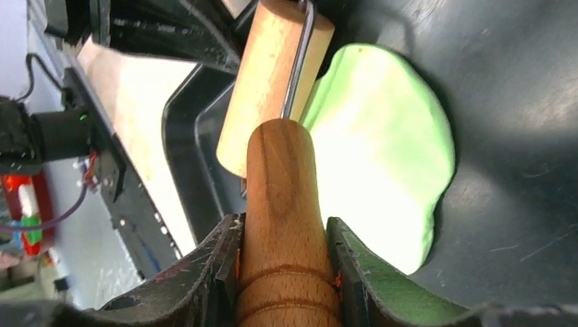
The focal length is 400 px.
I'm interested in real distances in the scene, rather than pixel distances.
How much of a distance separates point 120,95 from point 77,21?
0.255m

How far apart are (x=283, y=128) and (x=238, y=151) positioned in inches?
2.93

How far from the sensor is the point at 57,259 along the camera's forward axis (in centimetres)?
87.4

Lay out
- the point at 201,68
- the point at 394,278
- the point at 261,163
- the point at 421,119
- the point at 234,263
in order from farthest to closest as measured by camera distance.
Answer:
the point at 201,68 > the point at 421,119 > the point at 261,163 > the point at 234,263 > the point at 394,278

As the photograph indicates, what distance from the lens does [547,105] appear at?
14.6 centimetres

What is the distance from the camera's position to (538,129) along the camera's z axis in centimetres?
14.9

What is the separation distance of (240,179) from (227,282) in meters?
0.207

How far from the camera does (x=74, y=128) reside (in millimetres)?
502

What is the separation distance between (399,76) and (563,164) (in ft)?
0.245

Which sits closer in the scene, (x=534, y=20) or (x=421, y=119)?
(x=534, y=20)

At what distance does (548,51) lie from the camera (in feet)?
0.467

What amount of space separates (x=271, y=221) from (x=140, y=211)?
390 millimetres

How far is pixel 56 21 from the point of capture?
0.205 meters

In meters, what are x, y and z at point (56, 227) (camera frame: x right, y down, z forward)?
(-0.478, 0.133, 0.828)

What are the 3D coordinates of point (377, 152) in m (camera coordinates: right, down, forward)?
(0.044, -0.005, 0.195)

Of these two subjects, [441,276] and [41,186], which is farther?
[41,186]

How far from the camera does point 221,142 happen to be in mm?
233

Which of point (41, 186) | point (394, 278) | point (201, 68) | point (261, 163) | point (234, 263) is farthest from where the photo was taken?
point (41, 186)

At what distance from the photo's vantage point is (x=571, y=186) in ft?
0.473

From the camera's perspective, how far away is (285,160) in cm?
14.2

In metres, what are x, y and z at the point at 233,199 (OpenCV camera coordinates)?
(-0.043, 0.029, 0.316)

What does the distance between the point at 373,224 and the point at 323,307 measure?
0.117m
